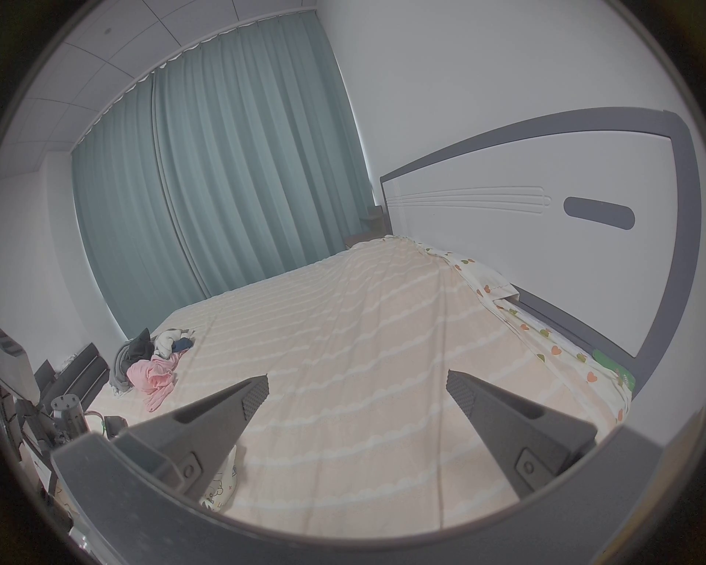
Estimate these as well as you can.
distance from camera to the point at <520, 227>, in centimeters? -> It's about 38.1 centimeters away.
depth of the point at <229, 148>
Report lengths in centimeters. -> Roughly 117.8 centimeters.
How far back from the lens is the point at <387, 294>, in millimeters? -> Maybe 514 millimeters.
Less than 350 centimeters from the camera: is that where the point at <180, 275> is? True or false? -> true
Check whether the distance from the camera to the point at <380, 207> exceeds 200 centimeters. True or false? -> false
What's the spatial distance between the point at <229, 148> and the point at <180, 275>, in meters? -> Roughly 1.222 meters.
